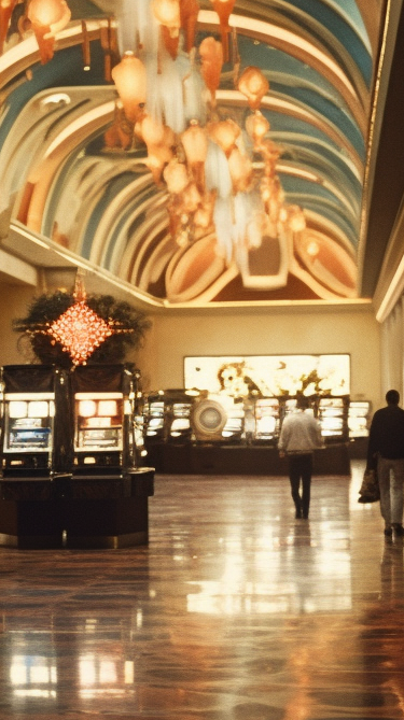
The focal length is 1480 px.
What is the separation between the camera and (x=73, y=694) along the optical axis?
19.6 ft

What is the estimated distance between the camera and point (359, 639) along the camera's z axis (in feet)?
24.3

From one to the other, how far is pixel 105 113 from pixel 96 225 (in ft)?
23.7

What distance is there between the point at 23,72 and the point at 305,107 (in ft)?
21.2

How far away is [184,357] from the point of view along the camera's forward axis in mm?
40484

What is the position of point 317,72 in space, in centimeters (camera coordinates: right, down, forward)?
(166, -415, 2143)

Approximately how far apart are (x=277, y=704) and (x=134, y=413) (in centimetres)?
927

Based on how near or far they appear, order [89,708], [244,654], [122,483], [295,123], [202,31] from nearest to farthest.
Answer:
[89,708] → [244,654] → [122,483] → [202,31] → [295,123]

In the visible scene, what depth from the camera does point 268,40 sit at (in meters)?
20.3

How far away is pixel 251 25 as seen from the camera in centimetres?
2001

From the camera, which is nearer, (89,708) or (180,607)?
(89,708)

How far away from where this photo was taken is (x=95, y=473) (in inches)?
520

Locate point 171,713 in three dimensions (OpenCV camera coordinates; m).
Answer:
(-0.11, 1.34, 5.60)

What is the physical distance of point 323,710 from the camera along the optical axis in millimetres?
5614

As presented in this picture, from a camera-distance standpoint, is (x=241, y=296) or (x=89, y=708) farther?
(x=241, y=296)

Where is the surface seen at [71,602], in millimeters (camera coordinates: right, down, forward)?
(-805, 1497, 9111)

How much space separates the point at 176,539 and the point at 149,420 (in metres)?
17.9

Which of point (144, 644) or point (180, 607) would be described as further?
point (180, 607)

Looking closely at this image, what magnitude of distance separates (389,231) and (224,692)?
17.1 metres

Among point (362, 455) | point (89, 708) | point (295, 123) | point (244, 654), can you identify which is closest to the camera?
point (89, 708)

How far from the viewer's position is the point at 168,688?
611cm

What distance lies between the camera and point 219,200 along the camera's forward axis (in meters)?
22.8

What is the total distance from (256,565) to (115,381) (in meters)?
3.66
